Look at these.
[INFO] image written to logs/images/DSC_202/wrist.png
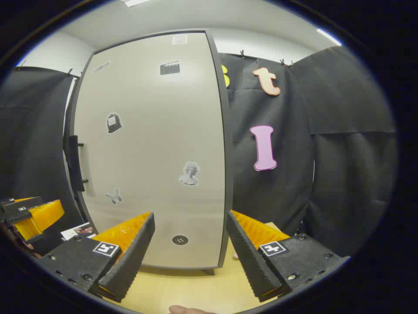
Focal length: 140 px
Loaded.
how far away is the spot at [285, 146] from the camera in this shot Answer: 0.856 meters
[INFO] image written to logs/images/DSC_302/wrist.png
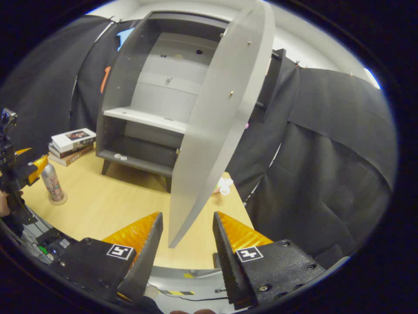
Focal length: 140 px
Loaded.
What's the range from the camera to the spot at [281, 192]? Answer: 1.040 meters
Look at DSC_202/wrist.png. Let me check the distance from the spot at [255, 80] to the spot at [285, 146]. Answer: 0.569 meters
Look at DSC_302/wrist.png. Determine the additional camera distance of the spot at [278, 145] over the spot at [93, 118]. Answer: 0.479 meters
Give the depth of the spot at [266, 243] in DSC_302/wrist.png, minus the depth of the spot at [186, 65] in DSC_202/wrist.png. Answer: -0.173 meters
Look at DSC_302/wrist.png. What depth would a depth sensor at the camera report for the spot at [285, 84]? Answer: 0.951 meters
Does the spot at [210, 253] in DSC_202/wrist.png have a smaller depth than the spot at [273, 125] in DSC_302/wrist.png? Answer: Yes
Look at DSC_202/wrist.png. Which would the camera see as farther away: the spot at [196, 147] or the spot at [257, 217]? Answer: The spot at [257, 217]
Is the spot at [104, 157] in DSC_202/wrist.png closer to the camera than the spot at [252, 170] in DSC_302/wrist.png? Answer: Yes
